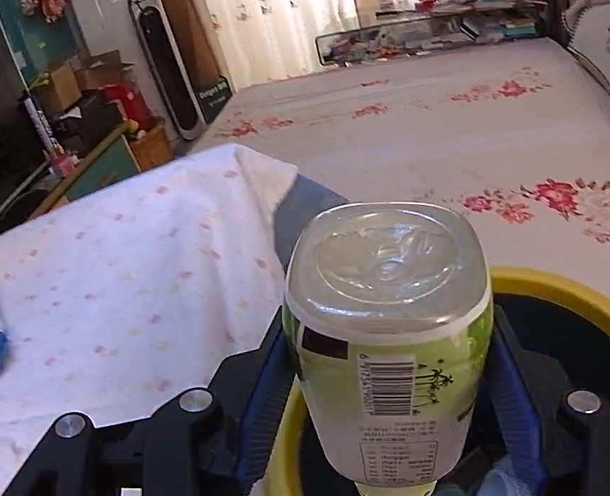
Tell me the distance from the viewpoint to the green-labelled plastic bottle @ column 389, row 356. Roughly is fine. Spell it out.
Nine centimetres.
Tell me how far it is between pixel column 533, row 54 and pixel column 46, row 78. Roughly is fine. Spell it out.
Two hundred thirty-three centimetres.
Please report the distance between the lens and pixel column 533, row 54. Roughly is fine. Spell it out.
One hundred seventy centimetres.
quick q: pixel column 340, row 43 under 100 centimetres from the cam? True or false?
False.
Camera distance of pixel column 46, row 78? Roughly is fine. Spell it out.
One hundred seventy-two centimetres.
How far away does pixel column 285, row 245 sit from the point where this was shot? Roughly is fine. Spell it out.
Forty-four centimetres.
